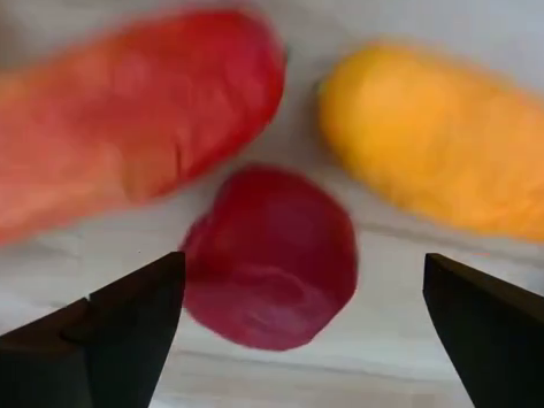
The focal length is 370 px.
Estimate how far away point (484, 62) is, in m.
0.162
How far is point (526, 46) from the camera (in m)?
0.162
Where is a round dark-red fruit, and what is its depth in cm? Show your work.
Location: (269, 259)
Edge pixels: (217, 334), (324, 191)
Span in the image = √((324 − 217)² + (334 − 191)²) = 179 px
Actual span ≈ 5.8 cm
Depth = focal length × actual span / span in the image = 370 × 5.8 / 179 = 12.0 cm
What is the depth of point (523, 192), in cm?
12.9
